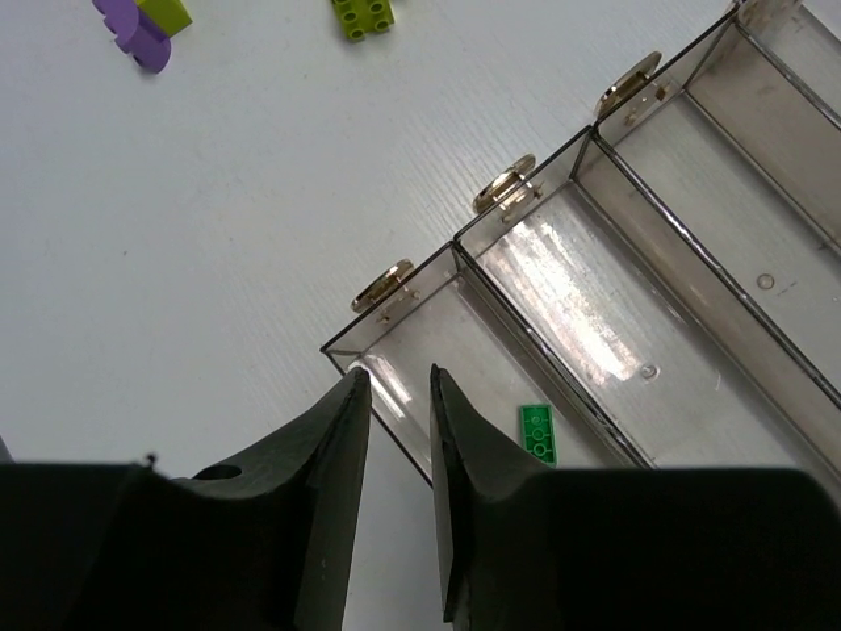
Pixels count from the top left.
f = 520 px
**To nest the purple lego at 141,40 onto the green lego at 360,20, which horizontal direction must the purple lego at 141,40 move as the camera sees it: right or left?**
right

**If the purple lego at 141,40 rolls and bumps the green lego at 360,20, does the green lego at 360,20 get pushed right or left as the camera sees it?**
right

